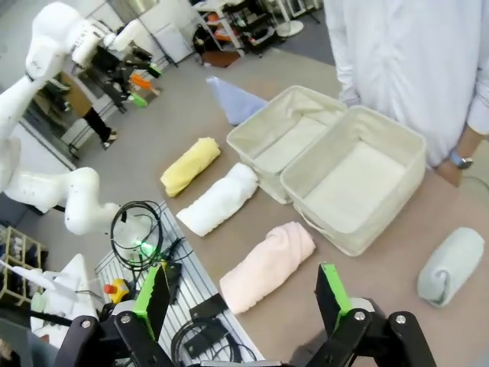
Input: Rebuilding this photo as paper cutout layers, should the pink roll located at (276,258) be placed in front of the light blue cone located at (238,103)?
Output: yes
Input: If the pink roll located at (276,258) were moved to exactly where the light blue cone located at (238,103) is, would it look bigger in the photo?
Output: no
